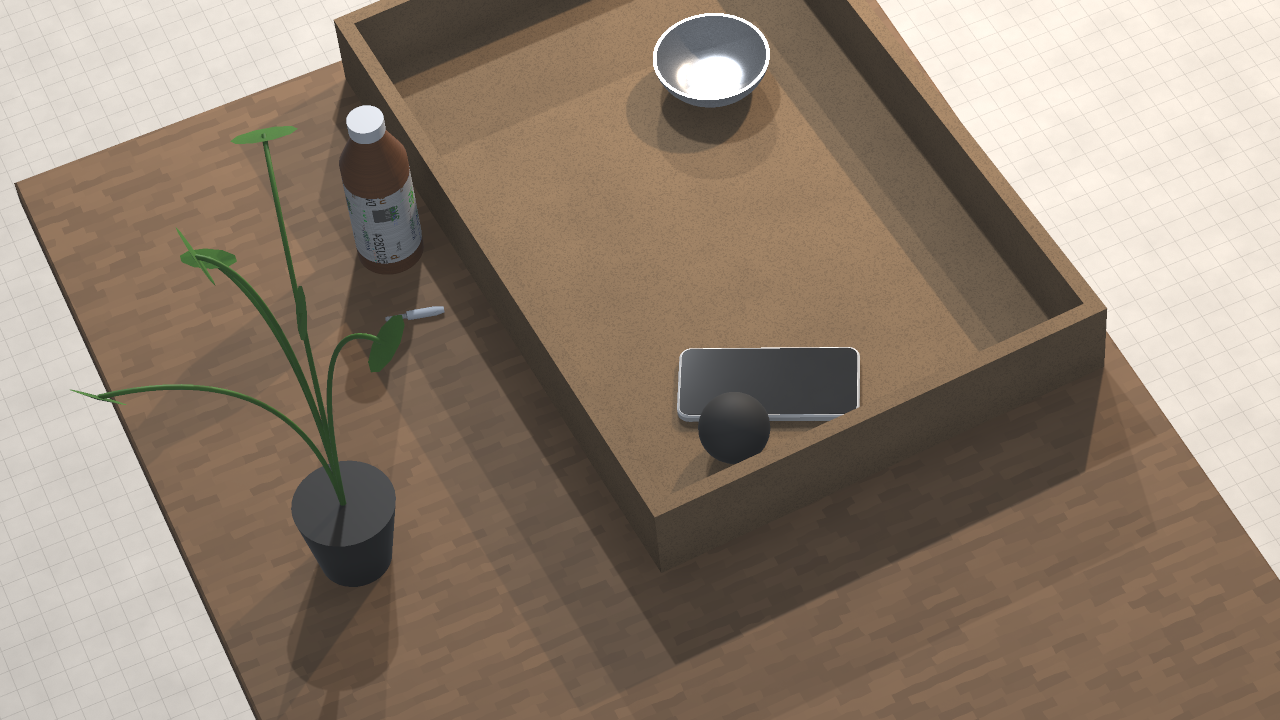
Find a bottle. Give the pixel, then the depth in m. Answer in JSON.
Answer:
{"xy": [379, 195], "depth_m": 2.879}

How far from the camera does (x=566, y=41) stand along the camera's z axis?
310.2cm

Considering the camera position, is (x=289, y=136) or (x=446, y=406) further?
(x=289, y=136)

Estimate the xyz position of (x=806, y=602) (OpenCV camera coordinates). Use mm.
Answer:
(128, 186, 2729)

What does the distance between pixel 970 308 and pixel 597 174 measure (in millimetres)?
346

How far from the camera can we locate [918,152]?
2.995m

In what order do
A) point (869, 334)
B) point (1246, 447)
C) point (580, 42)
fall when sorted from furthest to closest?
point (1246, 447), point (580, 42), point (869, 334)

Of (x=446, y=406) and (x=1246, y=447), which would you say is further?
(x=1246, y=447)

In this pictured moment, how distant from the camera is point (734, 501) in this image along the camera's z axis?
8.966 feet

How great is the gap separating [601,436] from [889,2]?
1.439 m

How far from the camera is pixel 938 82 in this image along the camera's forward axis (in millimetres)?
3994

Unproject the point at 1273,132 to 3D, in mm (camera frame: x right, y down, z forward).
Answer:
(697, -250, 3913)

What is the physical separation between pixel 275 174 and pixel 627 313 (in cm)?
34.7

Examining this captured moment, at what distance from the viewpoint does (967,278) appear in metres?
2.909

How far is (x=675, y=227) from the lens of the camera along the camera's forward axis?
116.70 inches

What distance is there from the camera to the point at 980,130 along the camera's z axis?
12.945 feet

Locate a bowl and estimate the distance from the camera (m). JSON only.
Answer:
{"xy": [711, 59], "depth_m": 3.072}

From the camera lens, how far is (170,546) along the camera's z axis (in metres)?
3.678

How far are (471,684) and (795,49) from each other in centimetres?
68.7
